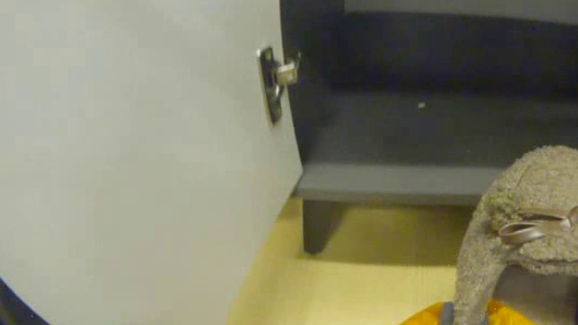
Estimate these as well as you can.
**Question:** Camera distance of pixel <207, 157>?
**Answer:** 19.2cm.

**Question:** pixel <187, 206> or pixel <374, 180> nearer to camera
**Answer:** Pixel <187, 206>.

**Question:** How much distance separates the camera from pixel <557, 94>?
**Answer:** 37.1cm.

